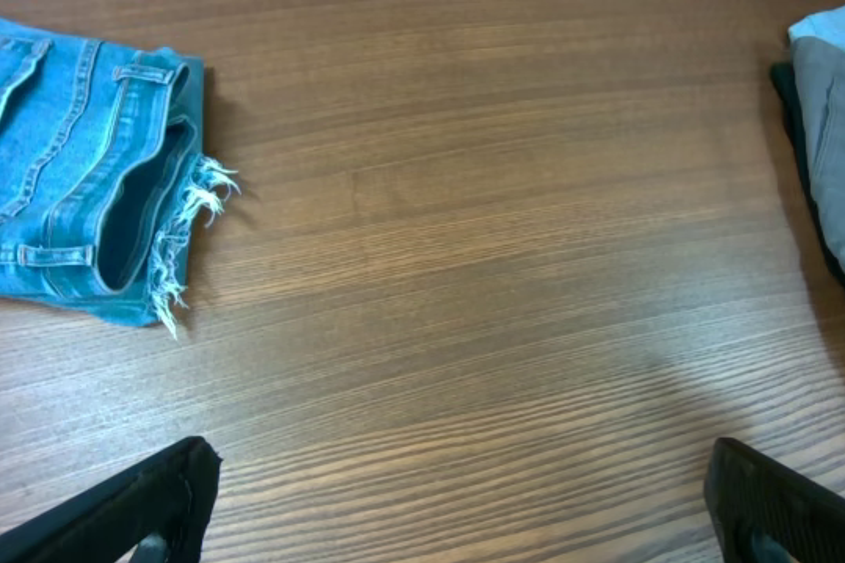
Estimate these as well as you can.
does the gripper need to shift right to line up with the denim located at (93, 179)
no
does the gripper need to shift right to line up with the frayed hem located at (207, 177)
no
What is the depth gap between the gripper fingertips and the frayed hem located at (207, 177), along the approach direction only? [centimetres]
roughly 31.9 centimetres
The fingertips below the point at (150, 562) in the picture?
no
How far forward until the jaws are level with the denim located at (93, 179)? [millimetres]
roughly 268 millimetres
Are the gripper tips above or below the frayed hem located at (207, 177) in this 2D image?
below
